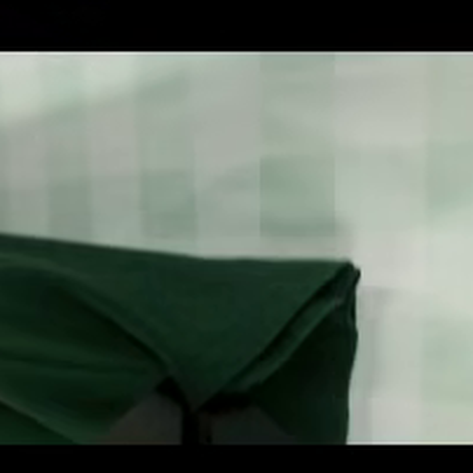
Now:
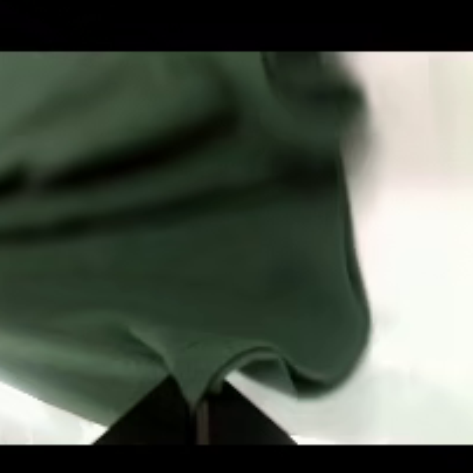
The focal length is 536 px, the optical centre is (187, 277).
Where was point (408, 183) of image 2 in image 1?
out of view
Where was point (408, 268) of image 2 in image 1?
out of view
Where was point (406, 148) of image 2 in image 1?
out of view
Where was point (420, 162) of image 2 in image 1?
out of view
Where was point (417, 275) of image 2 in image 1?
out of view
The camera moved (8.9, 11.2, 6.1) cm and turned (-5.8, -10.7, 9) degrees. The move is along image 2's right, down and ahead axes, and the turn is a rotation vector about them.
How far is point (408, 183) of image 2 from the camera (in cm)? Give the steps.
In image 1: out of view, so can't triangulate
Estimated depth ~ 18.9 cm
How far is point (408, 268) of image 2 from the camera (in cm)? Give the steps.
In image 1: out of view, so can't triangulate
Estimated depth ~ 20.0 cm
